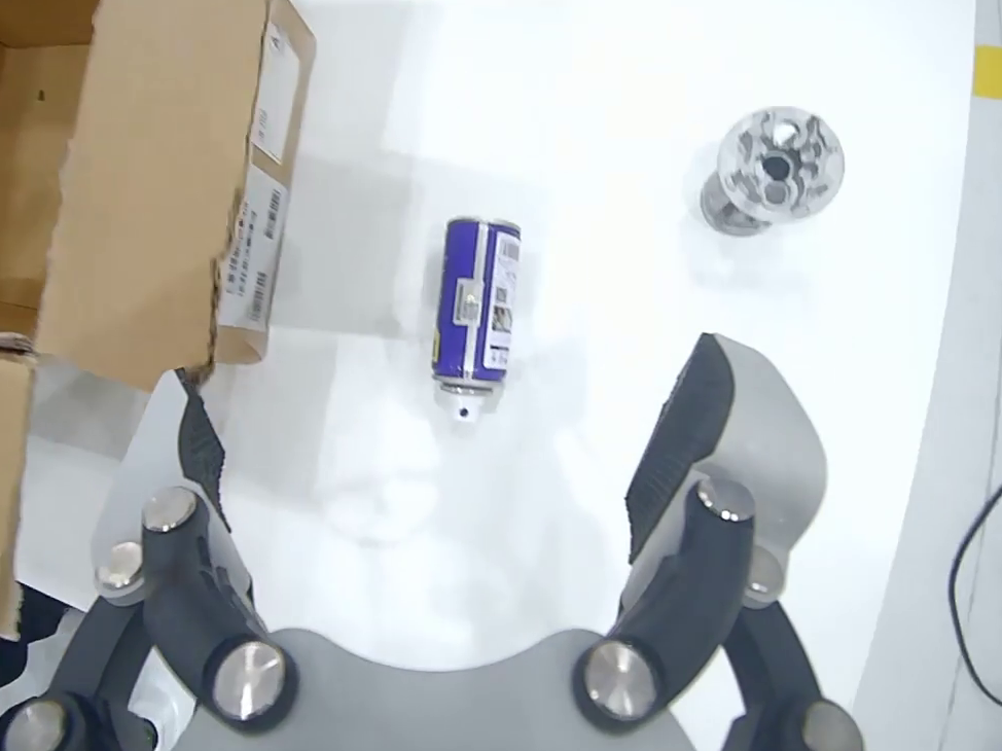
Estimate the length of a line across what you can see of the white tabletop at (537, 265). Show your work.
True size ≈ 40.1 cm
Opposite edges: (286, 237), (942, 312)
Apparent size = sqrt((942 - 286)^2 + (312 - 237)^2) = 660 px
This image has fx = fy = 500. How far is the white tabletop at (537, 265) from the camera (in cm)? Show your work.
Distance from the camera = focal length * true size / apparent size = 500 * 40.1 / 660 = 30.4 cm
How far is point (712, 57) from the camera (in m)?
0.30
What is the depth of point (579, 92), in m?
0.31
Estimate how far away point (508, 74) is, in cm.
32.2
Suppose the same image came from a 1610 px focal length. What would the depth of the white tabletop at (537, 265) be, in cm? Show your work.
Distance from the camera = focal length * true size / apparent size = 1610 * 40.1 / 660 = 97.8 cm
